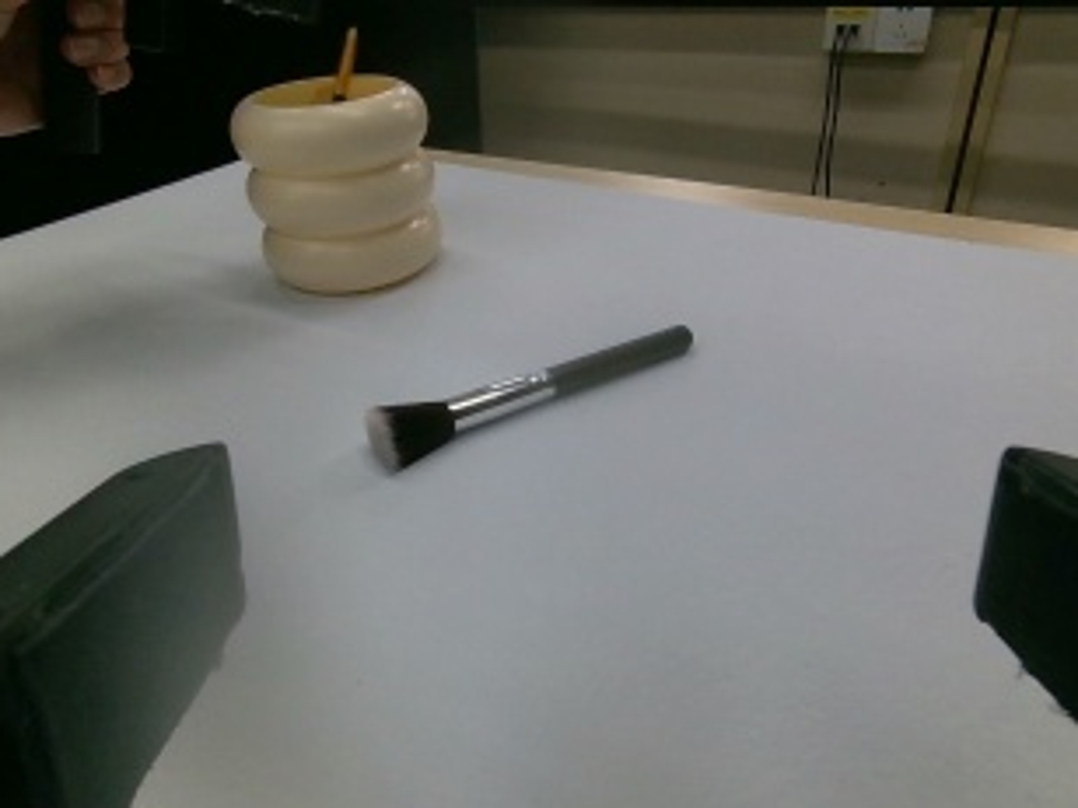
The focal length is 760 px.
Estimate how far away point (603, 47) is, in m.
1.548
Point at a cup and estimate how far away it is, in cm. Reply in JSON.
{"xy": [337, 187], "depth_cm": 38.2}
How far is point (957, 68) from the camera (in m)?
1.291
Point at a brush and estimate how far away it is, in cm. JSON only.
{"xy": [526, 397], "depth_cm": 30.7}
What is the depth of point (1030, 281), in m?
0.377
